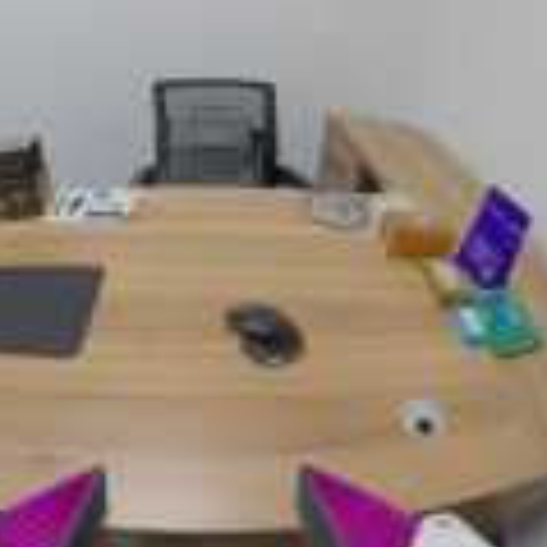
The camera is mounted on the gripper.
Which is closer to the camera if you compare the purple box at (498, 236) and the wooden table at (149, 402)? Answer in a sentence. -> Looking at the purple box at (498, 236) and the wooden table at (149, 402), the camera sits closer to the wooden table.
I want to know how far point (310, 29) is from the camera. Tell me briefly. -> The distance between the lens and point (310, 29) is 166.6 centimeters.
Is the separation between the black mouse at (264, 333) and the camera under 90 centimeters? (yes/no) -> yes
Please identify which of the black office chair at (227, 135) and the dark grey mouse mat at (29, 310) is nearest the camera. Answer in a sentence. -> Of the dark grey mouse mat at (29, 310) and the black office chair at (227, 135), the one nearer the lens is the dark grey mouse mat.
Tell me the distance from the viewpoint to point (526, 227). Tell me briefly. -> The range from the camera to point (526, 227) is 68.1 centimeters.
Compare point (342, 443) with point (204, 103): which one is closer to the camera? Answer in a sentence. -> Of point (342, 443) and point (204, 103), the shallower in depth is point (342, 443).
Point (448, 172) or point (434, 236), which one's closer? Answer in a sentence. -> Comparing point (434, 236) with point (448, 172), the nearer to the camera is point (434, 236).
